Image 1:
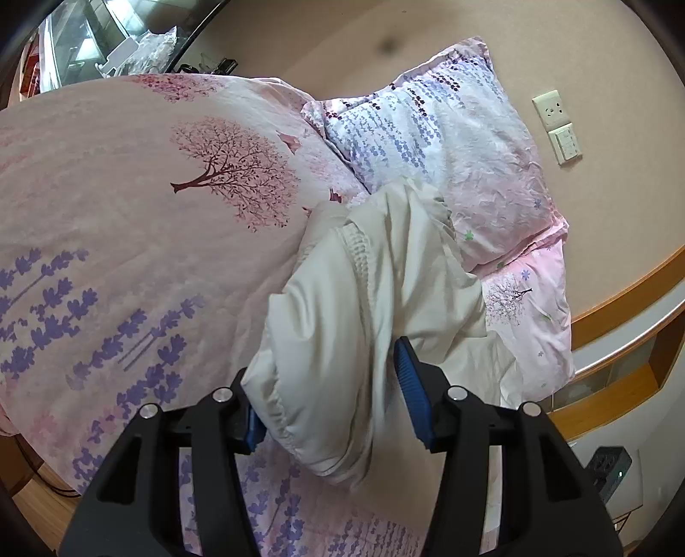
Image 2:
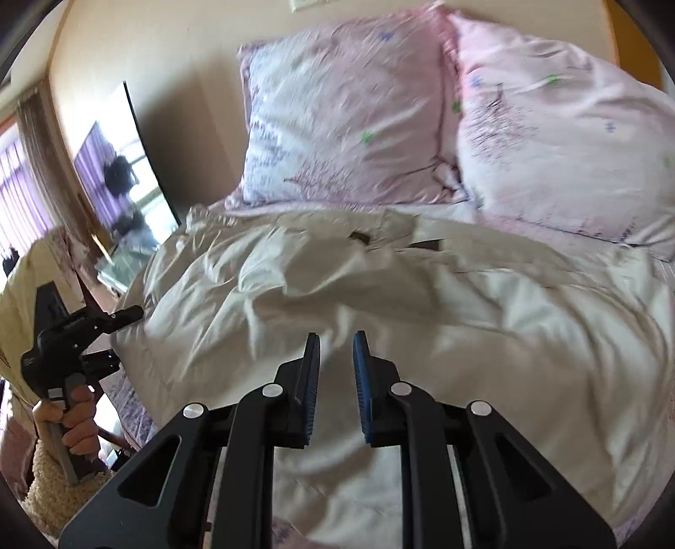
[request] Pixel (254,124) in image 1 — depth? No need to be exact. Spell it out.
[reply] Two hundred forty-one millimetres
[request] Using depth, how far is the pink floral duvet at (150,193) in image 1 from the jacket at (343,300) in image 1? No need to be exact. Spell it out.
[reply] One hundred twenty-eight millimetres
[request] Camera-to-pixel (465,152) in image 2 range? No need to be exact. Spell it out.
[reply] Three hundred fifty-six millimetres
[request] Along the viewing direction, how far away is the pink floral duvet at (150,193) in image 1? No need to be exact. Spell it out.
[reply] One hundred nineteen millimetres
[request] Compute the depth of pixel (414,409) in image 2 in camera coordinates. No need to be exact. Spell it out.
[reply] Sixty-six millimetres
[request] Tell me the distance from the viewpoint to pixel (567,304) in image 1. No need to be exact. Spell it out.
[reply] Four hundred ninety-three millimetres
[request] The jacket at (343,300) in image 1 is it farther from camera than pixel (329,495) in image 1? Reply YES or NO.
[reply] NO
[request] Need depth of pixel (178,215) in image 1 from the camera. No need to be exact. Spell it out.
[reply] One hundred thirty-three millimetres
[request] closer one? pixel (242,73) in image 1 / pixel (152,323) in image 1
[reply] Pixel (152,323) in image 1
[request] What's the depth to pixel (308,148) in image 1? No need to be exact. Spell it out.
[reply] Three hundred twenty-seven millimetres
